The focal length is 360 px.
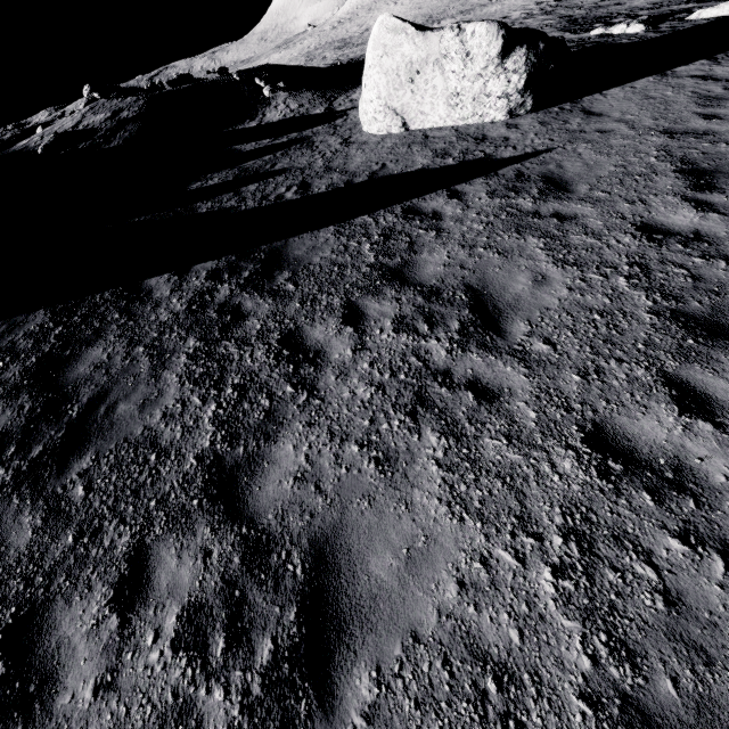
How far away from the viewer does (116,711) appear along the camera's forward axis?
9.53 feet

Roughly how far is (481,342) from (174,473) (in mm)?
4096

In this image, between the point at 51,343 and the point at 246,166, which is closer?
the point at 51,343

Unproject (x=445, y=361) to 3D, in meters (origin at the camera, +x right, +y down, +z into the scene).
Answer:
(1.04, -0.04, 4.66)

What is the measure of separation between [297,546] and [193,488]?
4.87 ft

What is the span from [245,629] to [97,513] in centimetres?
230

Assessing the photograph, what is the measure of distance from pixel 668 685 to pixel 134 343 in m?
7.30

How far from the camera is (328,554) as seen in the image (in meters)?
3.38

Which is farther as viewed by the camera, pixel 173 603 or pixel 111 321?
pixel 111 321

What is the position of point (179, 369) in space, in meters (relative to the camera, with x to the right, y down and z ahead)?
(-2.78, 0.08, 5.47)

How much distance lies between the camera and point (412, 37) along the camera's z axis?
375 inches

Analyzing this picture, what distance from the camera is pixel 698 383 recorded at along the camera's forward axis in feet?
12.4

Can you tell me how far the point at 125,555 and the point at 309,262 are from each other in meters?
5.19

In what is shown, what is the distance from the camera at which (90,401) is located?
5.30 metres

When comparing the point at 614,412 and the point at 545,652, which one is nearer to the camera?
the point at 545,652

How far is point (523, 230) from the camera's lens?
6.31 m

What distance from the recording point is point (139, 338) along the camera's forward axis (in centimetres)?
612

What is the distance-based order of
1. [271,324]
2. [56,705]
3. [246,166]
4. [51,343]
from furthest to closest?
[246,166] → [51,343] → [271,324] → [56,705]

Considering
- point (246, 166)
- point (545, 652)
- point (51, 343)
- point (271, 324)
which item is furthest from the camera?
point (246, 166)

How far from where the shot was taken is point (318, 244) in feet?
24.0

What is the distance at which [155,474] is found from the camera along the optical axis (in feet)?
14.2

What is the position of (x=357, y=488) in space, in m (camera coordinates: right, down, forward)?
(-0.08, 1.27, 3.76)

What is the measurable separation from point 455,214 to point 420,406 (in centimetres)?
459
